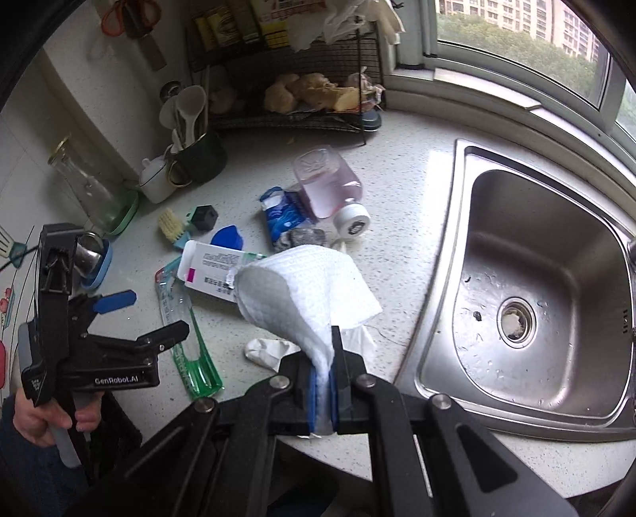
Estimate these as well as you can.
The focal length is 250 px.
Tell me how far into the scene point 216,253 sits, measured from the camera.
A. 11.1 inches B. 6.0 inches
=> A
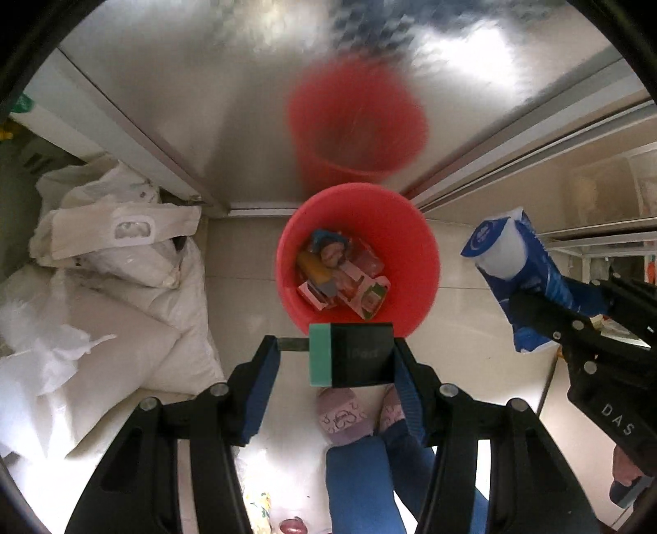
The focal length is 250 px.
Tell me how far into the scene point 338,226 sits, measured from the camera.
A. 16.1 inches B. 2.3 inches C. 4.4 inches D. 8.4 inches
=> A
